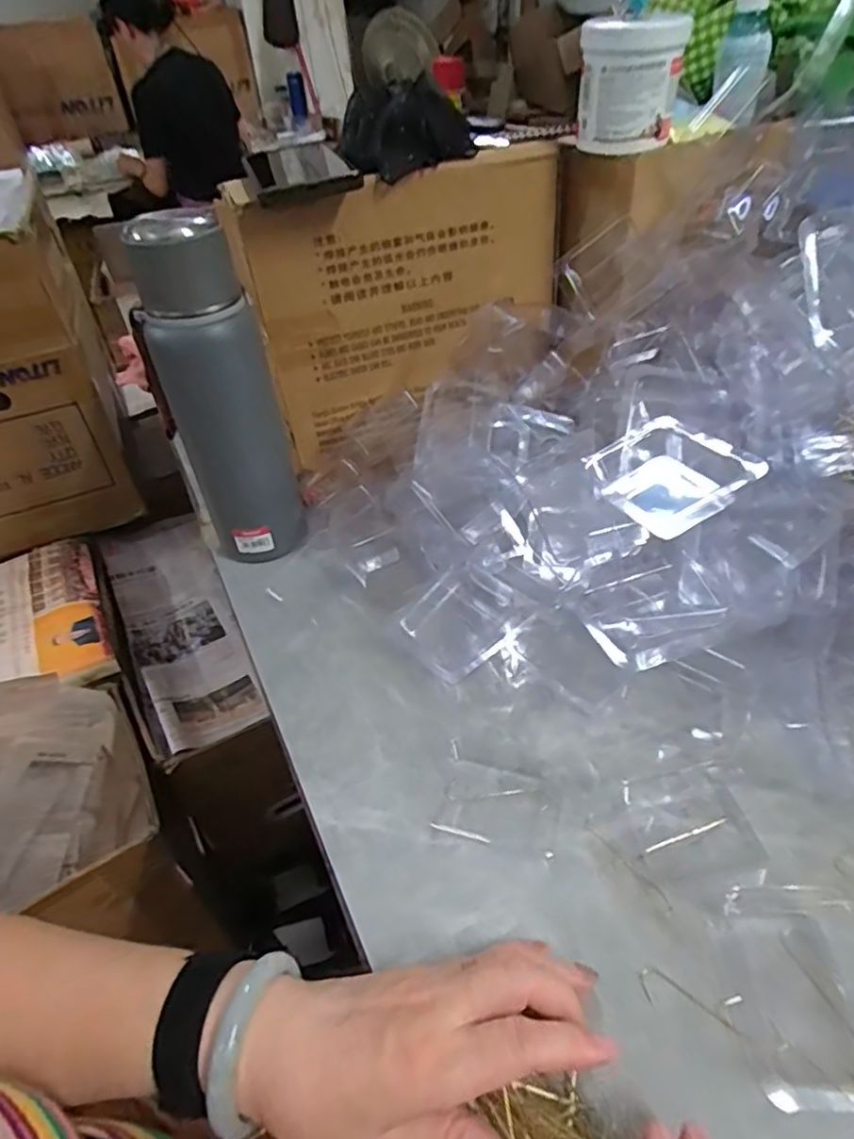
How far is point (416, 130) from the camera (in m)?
0.471
